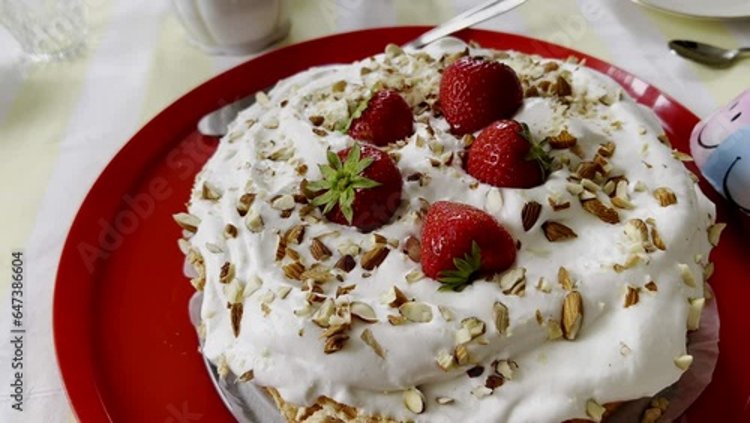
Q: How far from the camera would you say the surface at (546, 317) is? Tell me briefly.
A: Somewhere near 42.6 centimetres.
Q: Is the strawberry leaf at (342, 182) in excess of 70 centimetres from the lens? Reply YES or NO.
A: NO
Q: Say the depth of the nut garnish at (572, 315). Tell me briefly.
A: Close to 42.5 centimetres.
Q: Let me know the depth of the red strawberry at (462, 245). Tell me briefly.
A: About 43.0 centimetres.
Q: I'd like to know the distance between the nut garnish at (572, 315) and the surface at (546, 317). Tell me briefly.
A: About 0.9 centimetres.
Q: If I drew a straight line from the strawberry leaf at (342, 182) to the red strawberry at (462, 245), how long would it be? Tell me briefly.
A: Estimated: 6.2 centimetres.
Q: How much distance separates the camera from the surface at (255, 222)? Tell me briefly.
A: Somewhere near 47.0 centimetres.
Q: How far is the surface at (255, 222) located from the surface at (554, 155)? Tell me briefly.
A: Close to 12.8 centimetres.
